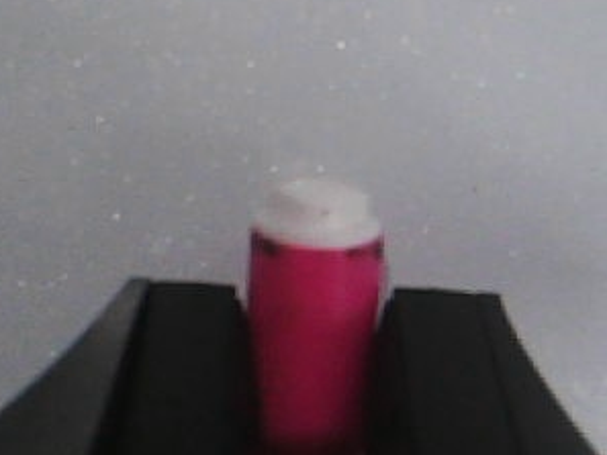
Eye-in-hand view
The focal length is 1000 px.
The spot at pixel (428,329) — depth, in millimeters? 105
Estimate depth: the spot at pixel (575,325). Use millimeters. 129
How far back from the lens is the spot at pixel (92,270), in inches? 5.0
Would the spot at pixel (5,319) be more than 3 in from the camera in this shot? yep
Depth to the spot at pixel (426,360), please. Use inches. 3.9
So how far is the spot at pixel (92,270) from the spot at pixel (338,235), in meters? 0.039
